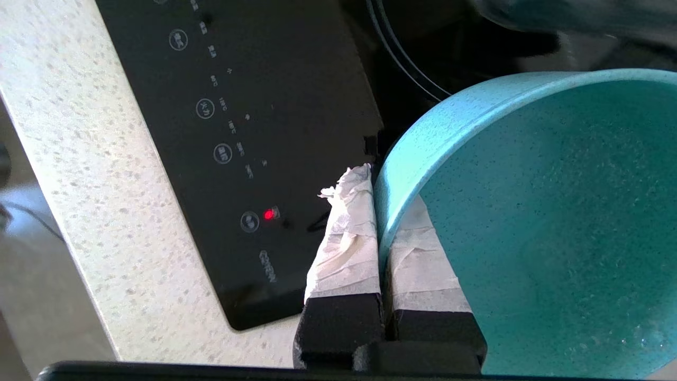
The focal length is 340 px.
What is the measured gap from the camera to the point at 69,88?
0.785 ft

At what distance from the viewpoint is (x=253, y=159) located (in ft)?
0.755

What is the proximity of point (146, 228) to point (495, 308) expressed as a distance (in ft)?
0.761

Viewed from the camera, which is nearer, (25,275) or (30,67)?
(30,67)

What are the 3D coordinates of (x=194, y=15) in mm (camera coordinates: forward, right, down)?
(220, -93, -115)

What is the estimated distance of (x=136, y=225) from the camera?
0.244 meters

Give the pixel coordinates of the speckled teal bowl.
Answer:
(529, 222)

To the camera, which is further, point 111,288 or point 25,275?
point 25,275

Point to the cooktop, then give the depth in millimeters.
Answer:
(238, 132), 229 millimeters

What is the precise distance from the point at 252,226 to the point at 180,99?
97 mm

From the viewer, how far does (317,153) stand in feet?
0.749

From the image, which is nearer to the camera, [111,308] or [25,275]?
[111,308]

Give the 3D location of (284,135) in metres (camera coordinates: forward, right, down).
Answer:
(0.228, -0.036, -0.039)

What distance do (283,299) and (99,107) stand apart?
0.187m

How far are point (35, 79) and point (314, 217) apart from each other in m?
0.218

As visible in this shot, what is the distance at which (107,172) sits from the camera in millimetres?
243

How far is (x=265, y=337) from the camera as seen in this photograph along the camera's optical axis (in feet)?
0.801

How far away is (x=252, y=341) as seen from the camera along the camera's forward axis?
0.245 metres

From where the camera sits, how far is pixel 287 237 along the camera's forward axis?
0.234 m
